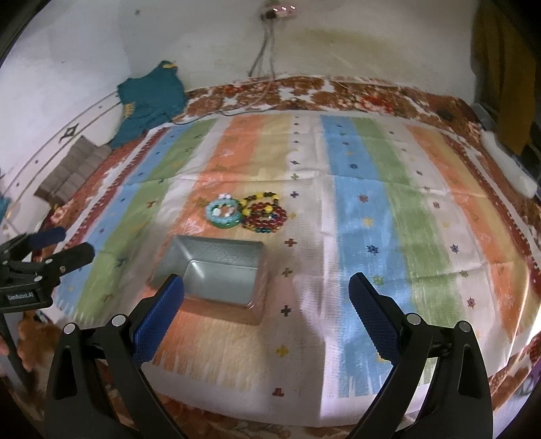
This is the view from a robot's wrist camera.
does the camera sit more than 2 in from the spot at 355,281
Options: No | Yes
Yes
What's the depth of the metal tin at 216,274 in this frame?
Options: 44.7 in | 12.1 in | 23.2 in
12.1 in
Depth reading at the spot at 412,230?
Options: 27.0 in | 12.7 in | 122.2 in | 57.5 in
12.7 in
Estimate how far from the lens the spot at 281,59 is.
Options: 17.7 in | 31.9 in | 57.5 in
31.9 in
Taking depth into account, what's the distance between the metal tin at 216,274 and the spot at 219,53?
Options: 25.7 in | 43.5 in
43.5 in
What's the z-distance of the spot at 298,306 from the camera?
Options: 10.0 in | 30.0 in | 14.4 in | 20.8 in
10.0 in
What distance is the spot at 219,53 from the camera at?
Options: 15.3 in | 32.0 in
32.0 in
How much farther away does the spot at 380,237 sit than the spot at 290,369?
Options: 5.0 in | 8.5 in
5.0 in
